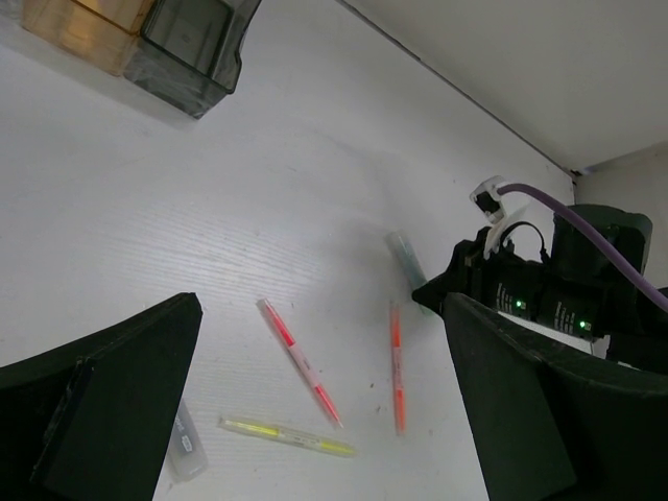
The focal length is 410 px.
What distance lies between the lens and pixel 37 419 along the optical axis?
70mm

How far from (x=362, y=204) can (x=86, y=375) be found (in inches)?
17.01

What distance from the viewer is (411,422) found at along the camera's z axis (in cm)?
47.1

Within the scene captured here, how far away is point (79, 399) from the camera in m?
0.082

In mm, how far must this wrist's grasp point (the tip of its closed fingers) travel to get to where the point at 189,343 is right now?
48

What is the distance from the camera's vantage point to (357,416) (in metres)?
0.427

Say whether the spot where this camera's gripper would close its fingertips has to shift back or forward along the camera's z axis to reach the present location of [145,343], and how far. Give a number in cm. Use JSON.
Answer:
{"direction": "back", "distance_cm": 4.1}

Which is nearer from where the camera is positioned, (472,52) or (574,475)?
(574,475)

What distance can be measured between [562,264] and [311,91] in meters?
0.333

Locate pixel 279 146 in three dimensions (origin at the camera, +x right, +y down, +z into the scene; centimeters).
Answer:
(-6.2, -11.8, 44.0)

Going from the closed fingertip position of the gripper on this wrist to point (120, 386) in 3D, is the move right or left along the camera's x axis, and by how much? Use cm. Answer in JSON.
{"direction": "left", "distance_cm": 4.6}

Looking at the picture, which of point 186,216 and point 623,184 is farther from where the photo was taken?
point 623,184

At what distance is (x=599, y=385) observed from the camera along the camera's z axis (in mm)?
65

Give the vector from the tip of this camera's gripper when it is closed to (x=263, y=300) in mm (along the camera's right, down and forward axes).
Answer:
(-64, 25, 241)

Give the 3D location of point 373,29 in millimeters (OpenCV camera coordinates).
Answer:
(52, -326, 583)

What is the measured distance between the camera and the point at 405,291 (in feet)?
1.676

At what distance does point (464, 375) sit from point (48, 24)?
384mm

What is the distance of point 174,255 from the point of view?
0.349 metres

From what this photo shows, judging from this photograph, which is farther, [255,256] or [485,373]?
[255,256]

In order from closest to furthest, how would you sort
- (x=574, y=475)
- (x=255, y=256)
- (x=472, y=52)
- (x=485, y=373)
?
1. (x=574, y=475)
2. (x=485, y=373)
3. (x=255, y=256)
4. (x=472, y=52)

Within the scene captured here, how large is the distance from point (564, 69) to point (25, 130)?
28.51 inches

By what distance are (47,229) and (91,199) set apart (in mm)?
38

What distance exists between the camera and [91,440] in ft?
0.280

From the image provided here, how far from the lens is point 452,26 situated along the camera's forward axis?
0.601 metres

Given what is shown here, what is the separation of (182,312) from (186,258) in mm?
234

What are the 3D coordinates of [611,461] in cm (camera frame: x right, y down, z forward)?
(4.2, 3.2, 6.2)

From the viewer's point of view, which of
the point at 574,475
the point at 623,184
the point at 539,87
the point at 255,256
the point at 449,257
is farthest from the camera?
the point at 623,184
